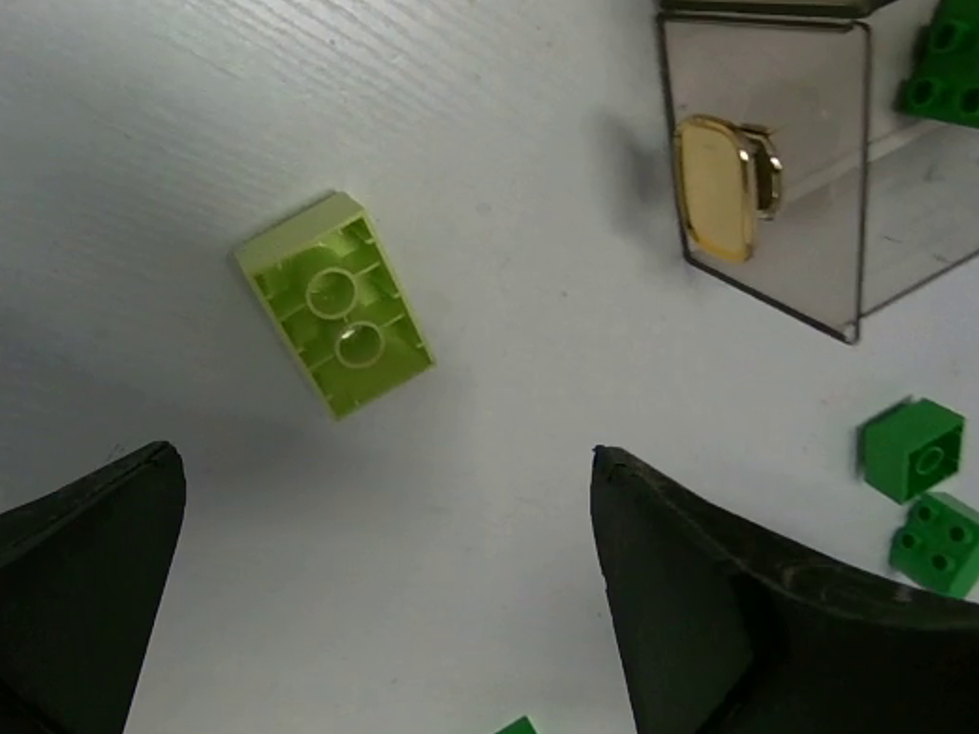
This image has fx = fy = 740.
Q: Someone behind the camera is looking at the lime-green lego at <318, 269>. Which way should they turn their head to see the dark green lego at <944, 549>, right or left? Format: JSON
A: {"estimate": "right"}
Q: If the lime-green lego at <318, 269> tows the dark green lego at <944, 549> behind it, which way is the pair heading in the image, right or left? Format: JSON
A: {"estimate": "left"}
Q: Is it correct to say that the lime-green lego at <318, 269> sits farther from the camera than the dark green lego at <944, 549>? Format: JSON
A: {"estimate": "no"}
